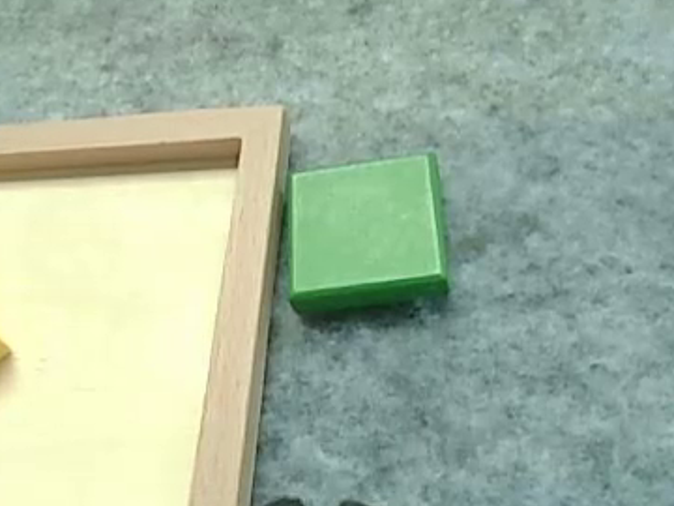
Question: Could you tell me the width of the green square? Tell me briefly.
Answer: Best guess: 3.4 cm.

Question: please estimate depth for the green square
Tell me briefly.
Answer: Depth: 18.7 cm.

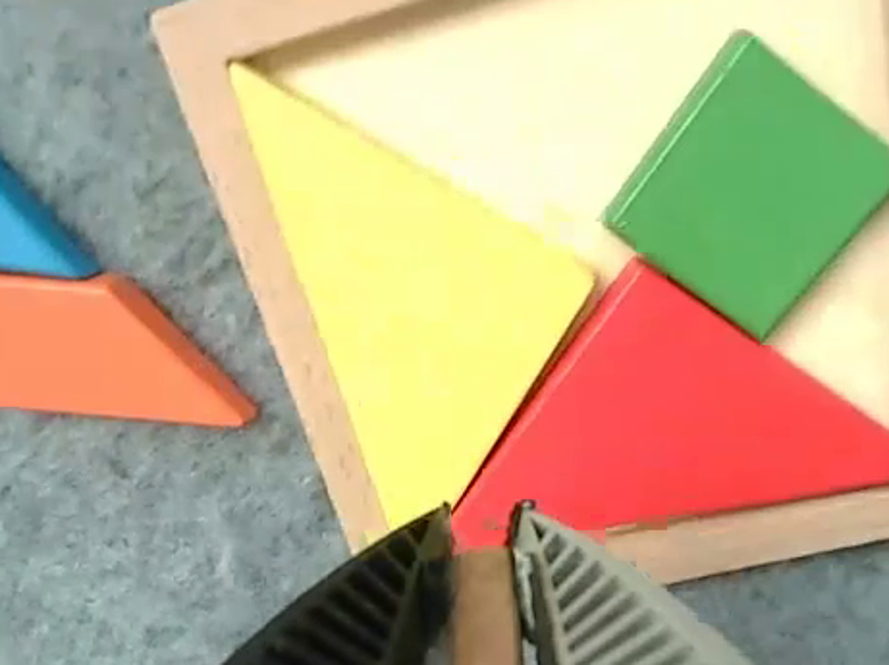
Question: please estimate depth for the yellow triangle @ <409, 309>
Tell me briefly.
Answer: Depth: 14.8 cm.

